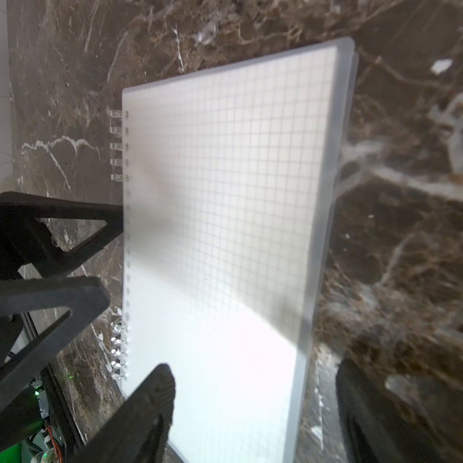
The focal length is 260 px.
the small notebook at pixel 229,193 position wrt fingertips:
left by 1 cm / up by 5 cm / forward by 6 cm
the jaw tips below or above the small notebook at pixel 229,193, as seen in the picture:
below
